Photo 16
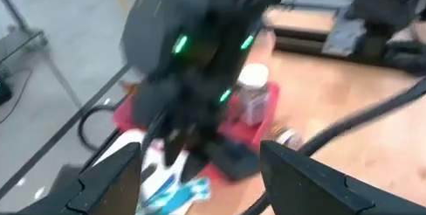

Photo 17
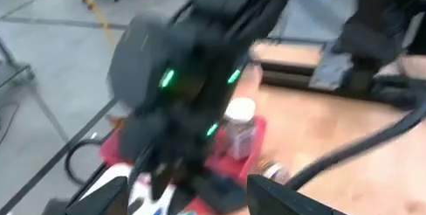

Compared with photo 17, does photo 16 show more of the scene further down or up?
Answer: down
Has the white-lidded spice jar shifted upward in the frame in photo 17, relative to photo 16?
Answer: no
